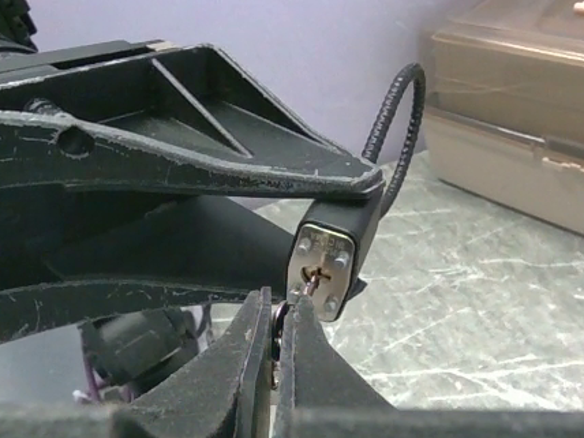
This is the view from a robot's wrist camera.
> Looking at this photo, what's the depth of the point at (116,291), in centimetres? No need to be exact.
Roughly 18 centimetres from the viewpoint.
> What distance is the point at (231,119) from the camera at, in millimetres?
188 millimetres.
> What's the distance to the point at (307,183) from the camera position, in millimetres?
It's 160 millimetres away.
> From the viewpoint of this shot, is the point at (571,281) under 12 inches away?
No
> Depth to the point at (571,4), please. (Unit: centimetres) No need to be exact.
That's 60 centimetres.
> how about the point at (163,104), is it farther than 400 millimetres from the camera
No
